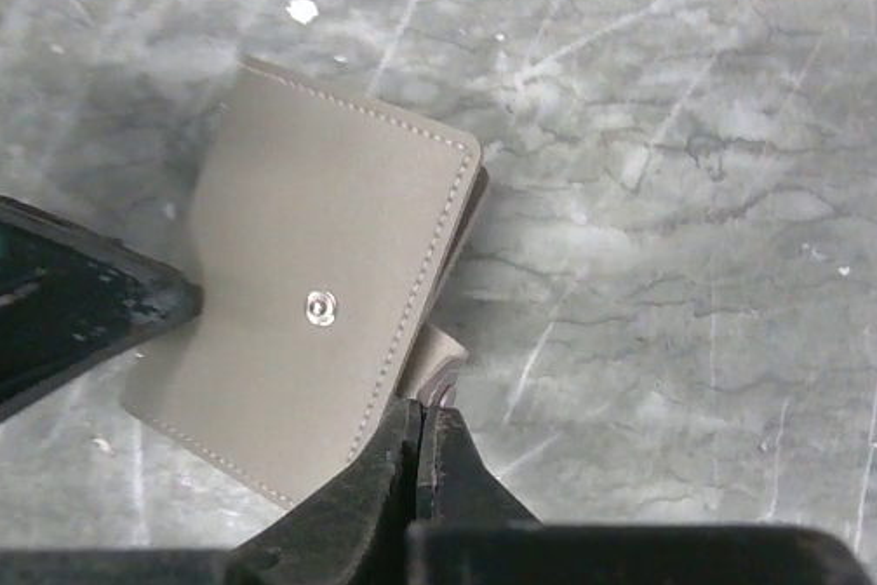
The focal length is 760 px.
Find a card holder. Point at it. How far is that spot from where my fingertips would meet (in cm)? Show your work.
Where the fingertips would meet: at (429, 427), depth ≈ 14.9 cm
Card holder: at (324, 223), depth ≈ 18.7 cm
Forward = object depth - fingertip depth = 18.7 - 14.9 = 3.8 cm
Right of the fingertips ≈ -2.8 cm
Down from the fingertips ≈ -4.6 cm
Total distance = √(forward² + right² + down²) = √(3.8² + (-2.8)² + (-4.6)²) = 6.6 cm
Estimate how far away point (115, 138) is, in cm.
21.9
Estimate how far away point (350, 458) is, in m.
0.189
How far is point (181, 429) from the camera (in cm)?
20.9
